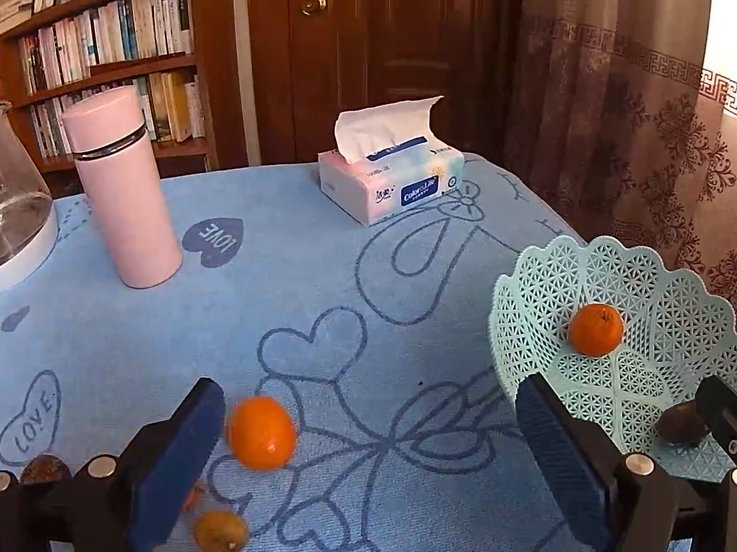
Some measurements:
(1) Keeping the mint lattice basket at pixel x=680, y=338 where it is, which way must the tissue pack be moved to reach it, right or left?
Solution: right
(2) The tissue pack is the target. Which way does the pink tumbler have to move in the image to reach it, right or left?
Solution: right
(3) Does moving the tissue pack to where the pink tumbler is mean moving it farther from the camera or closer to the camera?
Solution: closer
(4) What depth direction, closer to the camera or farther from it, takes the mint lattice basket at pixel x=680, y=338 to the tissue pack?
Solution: farther
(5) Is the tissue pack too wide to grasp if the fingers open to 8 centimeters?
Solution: yes
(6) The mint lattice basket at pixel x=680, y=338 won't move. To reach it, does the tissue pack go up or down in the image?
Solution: down
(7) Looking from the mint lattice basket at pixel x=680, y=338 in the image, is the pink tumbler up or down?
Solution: up
